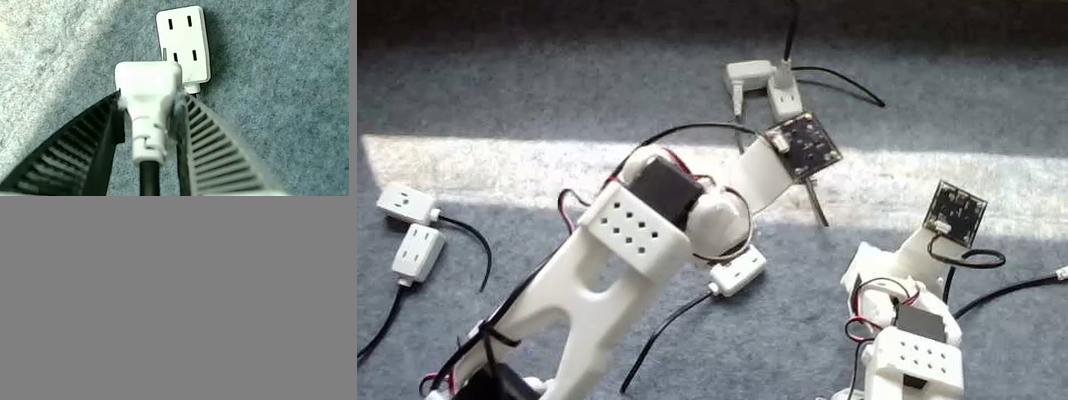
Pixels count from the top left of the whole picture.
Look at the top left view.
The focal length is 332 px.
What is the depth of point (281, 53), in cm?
22.0
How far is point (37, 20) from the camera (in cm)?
24.4
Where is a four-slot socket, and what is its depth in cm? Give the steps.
Location: (183, 43)
Edges: (162, 54), (208, 47)
Apparent size = √((208 − 162)² + (54 − 47)²) = 47 px
Physical size ≈ 2.9 cm
Distance from the camera = focal length × physical size / apparent size = 332 × 2.9 / 47 = 20.5 cm
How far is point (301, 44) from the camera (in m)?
0.218
